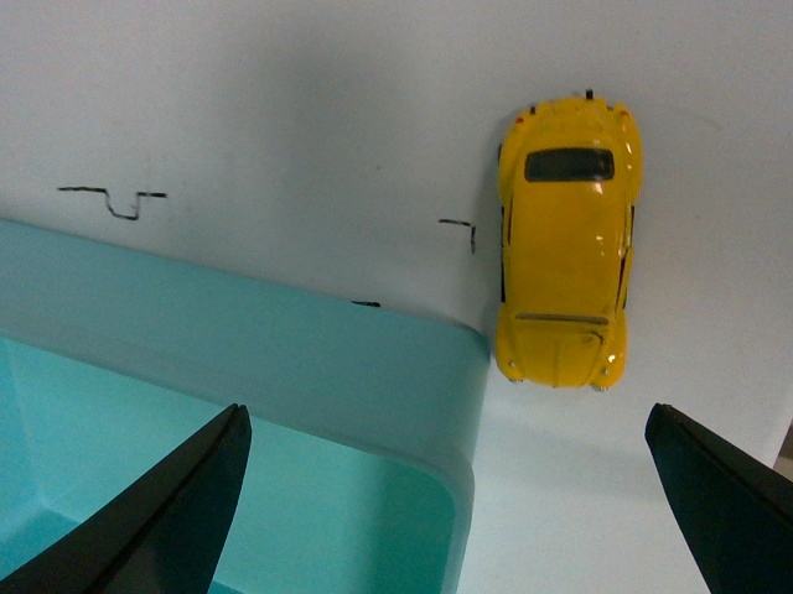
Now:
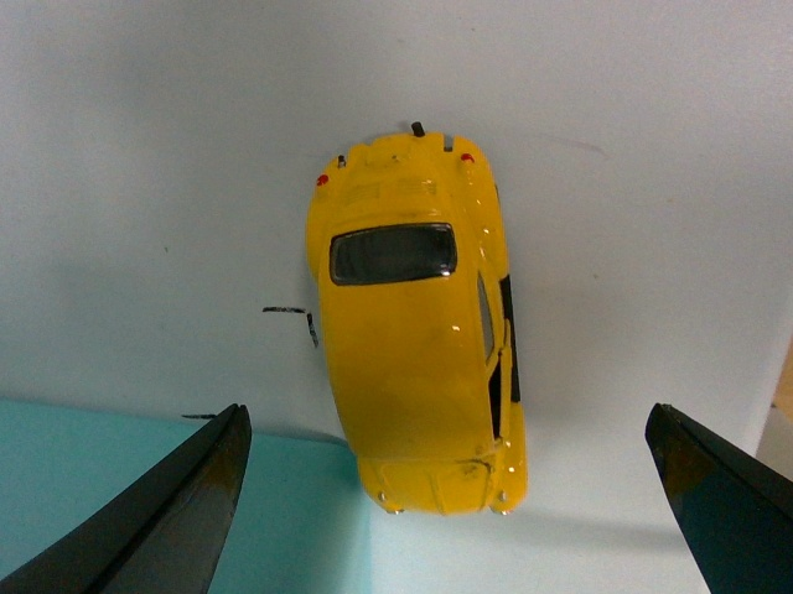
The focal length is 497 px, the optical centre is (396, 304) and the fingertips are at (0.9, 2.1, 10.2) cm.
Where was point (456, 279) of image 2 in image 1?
[611, 183]
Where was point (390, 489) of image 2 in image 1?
[522, 354]
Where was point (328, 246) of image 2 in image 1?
[524, 159]
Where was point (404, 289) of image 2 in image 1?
[575, 187]
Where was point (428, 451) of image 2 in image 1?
[571, 305]
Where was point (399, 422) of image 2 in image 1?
[556, 279]
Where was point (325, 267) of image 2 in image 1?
[520, 172]
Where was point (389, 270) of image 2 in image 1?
[567, 175]
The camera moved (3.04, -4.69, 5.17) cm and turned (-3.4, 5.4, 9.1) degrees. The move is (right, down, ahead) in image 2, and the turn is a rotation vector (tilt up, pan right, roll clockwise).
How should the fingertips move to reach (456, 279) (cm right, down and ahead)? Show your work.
Same point in image 1: (611, 183)
Lens distortion: small
With the camera's turn undone = (611, 183) rotated by (3.4, -5.4, -9.1) degrees = (537, 127)
Parallax in y = 127 − 279 = -152 px
Pixels from centre = 127 − 304 = -177 px
Depth = (focal length × move down − pixels from centre × move ahead) ÷ parallax = (497 × (-4.69) − (-177) × 5.17) ÷ (-152) = (-2330.93 − (-915.09)) ÷ (-152) = -1415.84 ÷ (-152) = 9.3 cm
Right of the camera = (x − centre x) × depth ÷ focal length = (456 − 396) × 9.3 ÷ 497 = 1.1 cm
Down from the camera = (y − centre y) × depth ÷ focal length = (279 − 304) × 9.3 ÷ 497 = -0.5 cm
Offset = (right, down, depth) − fingertips = (1.1, -0.5, 9.3) − (0.9, 2.1, 10.2) = (0.2, -2.6, -0.9) cm
Between the fingers? no
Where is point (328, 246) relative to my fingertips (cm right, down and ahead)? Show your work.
Same point in image 1: (524, 159)
Lens distortion: small
With the camera's turn undone = (524, 159) rotated by (3.4, -5.4, -9.1) degrees = (451, 114)
Parallax in y = 114 − 246 = -132 px
Pixels from centre = 114 − 304 = -190 px
Depth = (focal length × move down − pixels from centre × move ahead) ÷ parallax = (497 × (-4.69) − (-190) × 5.17) ÷ (-132) = (-2330.93 − (-982.3)) ÷ (-132) = -1348.63 ÷ (-132) = 10.2 cm
Right of the camera = (x − centre x) × depth ÷ focal length = (328 − 396) × 10.2 ÷ 497 = -1.4 cm
Down from the camera = (y − centre y) × depth ÷ focal length = (246 − 304) × 10.2 ÷ 497 = -1.2 cm
Offset = (right, down, depth) − fingertips = (-1.4, -1.2, 10.2) − (0.9, 2.1, 10.2) = (-2.3, -3.3, 0.0) cm
Between the fingers? no
